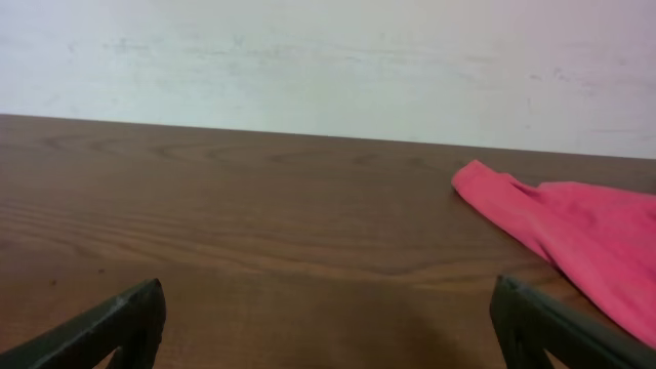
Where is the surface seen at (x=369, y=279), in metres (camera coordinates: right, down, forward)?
(0.043, 0.094, 0.324)

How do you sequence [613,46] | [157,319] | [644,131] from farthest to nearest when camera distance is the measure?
[644,131]
[613,46]
[157,319]

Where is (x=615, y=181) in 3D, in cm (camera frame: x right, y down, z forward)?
(45.0, -0.2, 51.0)

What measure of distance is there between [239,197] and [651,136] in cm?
69.1

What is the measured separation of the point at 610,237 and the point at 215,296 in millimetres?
425

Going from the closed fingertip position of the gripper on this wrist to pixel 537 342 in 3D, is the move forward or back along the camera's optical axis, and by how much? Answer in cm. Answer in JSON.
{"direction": "back", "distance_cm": 2.0}

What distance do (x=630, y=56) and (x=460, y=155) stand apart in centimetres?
28.8

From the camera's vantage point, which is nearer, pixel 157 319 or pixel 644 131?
pixel 157 319

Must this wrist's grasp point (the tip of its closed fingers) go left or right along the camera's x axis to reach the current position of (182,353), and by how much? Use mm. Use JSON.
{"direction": "left", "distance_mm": 108}

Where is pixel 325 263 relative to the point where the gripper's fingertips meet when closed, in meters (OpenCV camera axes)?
(0.001, 0.048, 0.244)

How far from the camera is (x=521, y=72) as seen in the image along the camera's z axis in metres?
0.53

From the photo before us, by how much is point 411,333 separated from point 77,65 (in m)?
0.70

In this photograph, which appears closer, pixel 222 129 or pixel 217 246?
pixel 217 246

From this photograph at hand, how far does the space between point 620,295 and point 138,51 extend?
28.62 inches

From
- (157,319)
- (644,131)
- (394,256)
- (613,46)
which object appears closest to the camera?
(157,319)

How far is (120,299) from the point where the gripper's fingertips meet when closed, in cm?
5.1

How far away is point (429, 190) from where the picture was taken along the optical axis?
0.47 metres

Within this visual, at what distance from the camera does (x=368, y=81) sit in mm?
560

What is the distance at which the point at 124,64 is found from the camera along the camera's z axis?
583 millimetres

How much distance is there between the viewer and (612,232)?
0.38 m

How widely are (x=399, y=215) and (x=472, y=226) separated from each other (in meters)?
0.09

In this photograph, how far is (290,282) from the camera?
12.46 inches

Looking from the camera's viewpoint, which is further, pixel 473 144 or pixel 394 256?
pixel 473 144

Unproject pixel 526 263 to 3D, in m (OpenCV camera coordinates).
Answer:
(0.212, 0.085, 0.347)

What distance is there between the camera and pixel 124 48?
57.0 centimetres

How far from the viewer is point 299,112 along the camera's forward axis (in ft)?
1.96

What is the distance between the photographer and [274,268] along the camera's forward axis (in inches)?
13.05
